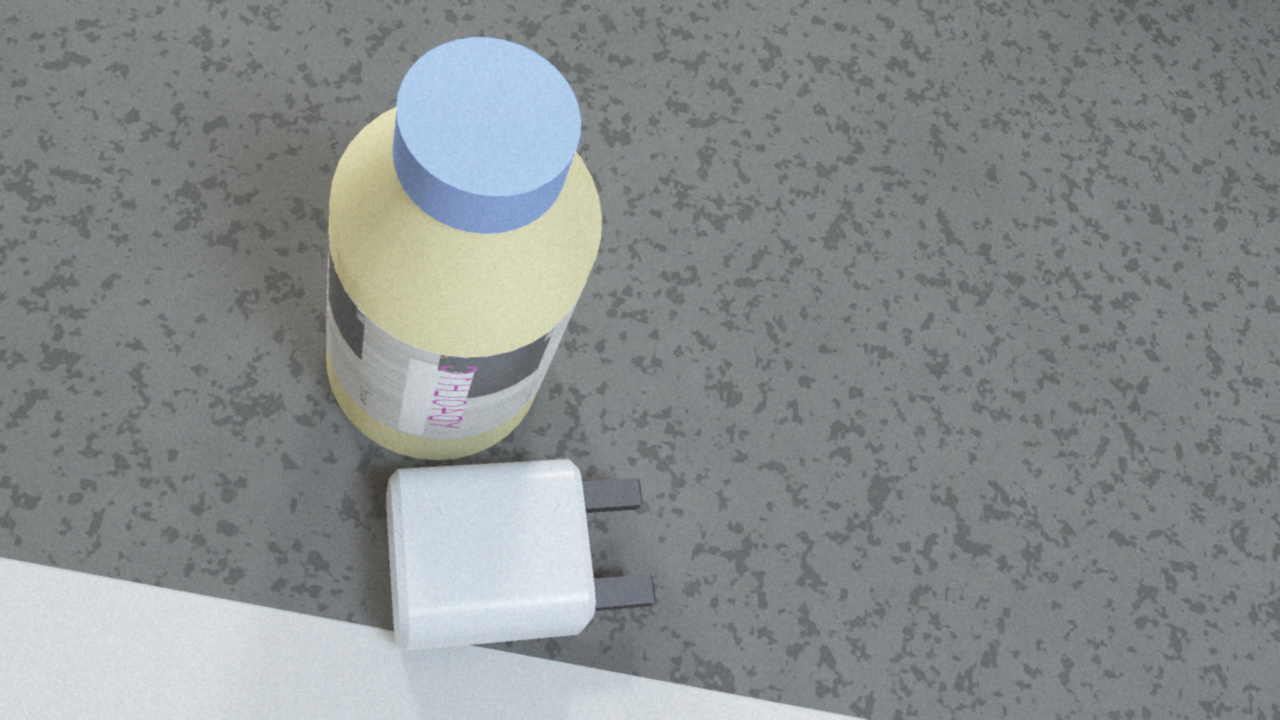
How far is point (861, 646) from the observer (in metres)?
0.304

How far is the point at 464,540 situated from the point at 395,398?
3.3 centimetres

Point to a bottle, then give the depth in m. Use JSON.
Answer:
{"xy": [457, 249], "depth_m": 0.220}

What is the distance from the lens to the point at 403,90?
0.209 m

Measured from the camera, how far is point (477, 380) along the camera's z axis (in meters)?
0.253

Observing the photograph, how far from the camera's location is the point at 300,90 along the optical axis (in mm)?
325

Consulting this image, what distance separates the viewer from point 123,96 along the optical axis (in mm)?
314

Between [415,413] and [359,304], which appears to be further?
[415,413]

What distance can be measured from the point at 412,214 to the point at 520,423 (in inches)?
3.76

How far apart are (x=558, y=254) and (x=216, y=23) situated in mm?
149

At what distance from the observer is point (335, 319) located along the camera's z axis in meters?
0.260

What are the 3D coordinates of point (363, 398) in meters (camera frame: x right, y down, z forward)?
(-0.059, 0.008, 0.276)

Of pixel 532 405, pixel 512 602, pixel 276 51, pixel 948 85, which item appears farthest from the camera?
pixel 948 85

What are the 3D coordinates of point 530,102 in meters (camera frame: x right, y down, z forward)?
(-0.018, -0.042, 0.214)

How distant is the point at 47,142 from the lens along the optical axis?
1.000ft

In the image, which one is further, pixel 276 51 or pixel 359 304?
pixel 276 51

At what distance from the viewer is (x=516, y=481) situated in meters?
0.276

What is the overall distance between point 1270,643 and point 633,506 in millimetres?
170
